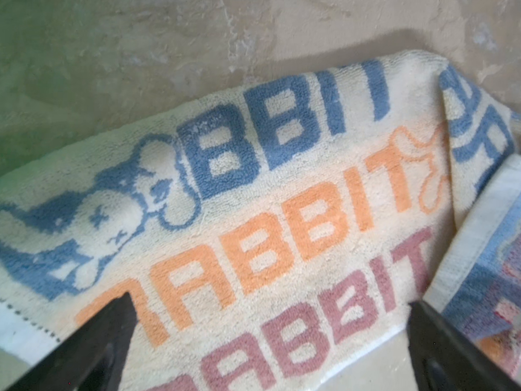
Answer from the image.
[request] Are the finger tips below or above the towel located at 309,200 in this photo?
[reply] The finger tips appear below the towel located at 309,200 in the photo.
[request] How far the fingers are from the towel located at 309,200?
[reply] My estimate: 0.087 m.
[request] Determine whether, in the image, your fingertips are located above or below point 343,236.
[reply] The fingertips appear below point 343,236 in the image.
